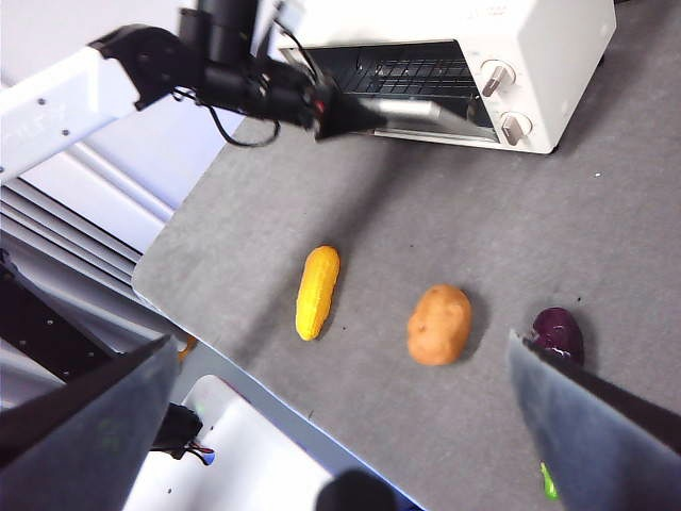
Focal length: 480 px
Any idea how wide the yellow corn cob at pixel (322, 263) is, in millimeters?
44mm

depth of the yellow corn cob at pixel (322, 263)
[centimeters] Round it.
65cm

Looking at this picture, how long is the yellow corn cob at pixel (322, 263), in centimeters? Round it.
13cm

